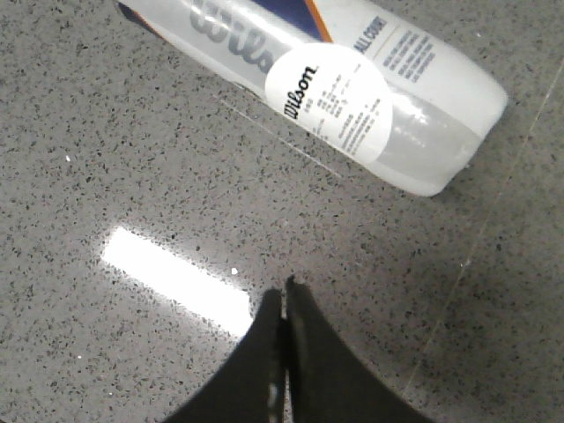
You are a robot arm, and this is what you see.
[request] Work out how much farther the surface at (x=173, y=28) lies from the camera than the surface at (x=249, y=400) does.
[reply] 16.7 centimetres
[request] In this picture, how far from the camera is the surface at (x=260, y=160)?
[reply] 27.5 centimetres
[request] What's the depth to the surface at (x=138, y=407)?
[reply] 26.1 centimetres
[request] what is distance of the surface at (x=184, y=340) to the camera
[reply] 26.4 centimetres
